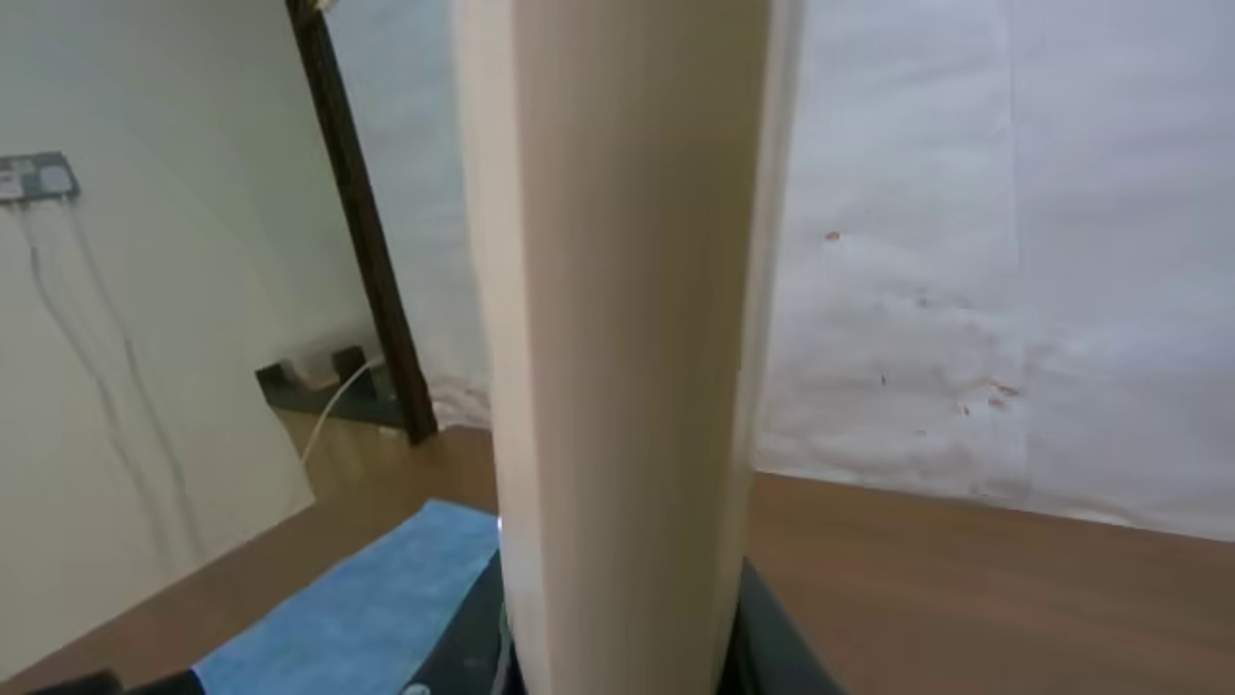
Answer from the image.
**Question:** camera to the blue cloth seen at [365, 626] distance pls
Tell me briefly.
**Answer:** About 23 in.

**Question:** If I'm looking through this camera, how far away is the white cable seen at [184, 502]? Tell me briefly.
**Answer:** Around 61 in.

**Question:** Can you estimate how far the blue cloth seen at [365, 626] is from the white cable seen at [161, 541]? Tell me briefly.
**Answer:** approx 51 in

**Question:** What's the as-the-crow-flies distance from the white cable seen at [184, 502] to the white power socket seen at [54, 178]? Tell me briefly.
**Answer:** ~31 in

